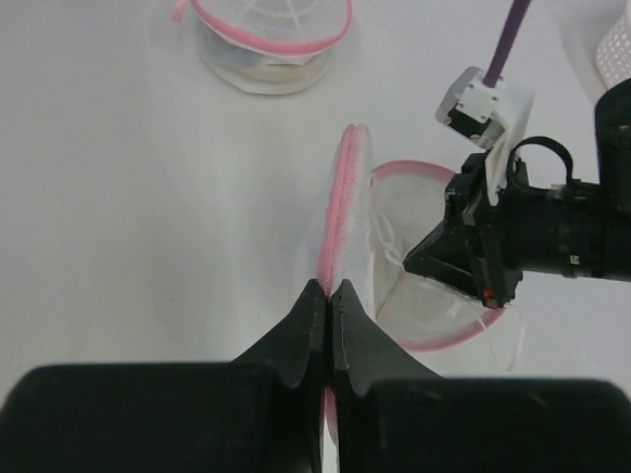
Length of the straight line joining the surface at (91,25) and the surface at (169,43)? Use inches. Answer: Around 3.4 inches.
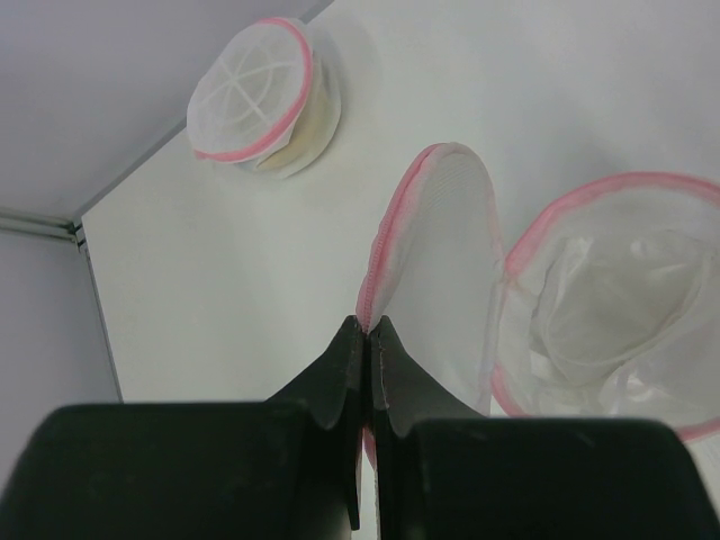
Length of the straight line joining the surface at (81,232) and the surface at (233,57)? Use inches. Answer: Around 18.1 inches.
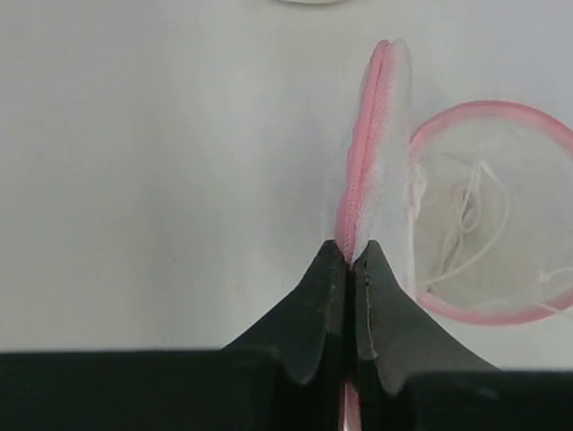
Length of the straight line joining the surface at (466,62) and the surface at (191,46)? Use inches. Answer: Around 10.0 inches.
